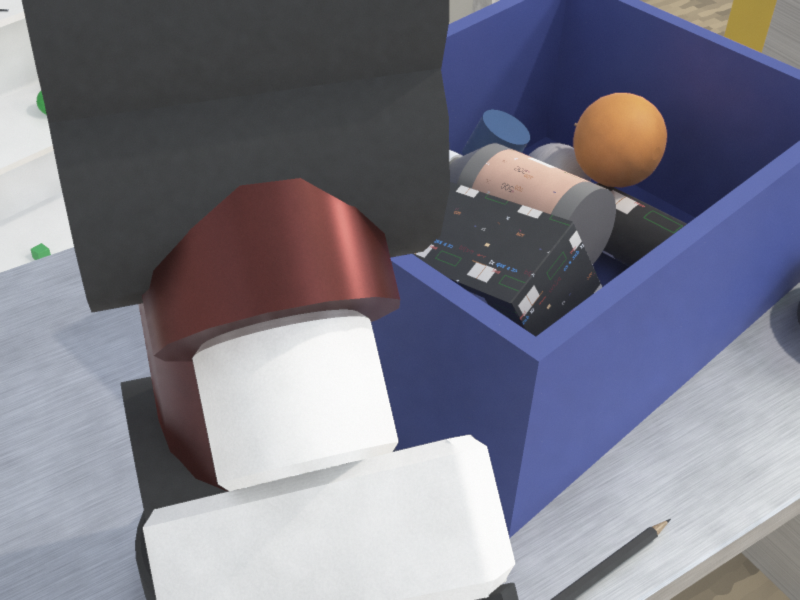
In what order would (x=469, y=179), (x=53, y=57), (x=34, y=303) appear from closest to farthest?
1. (x=53, y=57)
2. (x=469, y=179)
3. (x=34, y=303)

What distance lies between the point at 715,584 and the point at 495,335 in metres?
1.29

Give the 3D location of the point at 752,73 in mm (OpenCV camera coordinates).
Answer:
(284, -182, 857)

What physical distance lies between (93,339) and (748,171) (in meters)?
0.56

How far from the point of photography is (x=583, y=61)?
3.210 feet

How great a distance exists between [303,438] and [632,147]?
24.19 inches

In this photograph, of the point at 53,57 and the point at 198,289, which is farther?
the point at 198,289

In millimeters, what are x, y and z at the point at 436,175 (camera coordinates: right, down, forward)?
(11, -38, 324)

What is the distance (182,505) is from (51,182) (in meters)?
2.20

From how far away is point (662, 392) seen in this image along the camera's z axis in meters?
0.79

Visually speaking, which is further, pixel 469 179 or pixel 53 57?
pixel 469 179

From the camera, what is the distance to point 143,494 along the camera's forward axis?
0.55 metres

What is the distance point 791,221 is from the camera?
80.4cm

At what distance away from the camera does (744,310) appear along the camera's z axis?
0.83 metres

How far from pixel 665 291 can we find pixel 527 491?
0.16 meters

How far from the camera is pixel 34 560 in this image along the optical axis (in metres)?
0.69

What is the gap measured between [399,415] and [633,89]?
40.2cm

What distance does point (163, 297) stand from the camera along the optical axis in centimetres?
31.4

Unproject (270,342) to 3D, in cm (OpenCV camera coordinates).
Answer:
(-3.8, 1.2, 31.0)

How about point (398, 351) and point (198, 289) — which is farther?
point (398, 351)

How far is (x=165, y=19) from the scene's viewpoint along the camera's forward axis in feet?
0.91

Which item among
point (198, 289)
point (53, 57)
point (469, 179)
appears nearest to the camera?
point (53, 57)

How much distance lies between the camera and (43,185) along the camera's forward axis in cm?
237.7
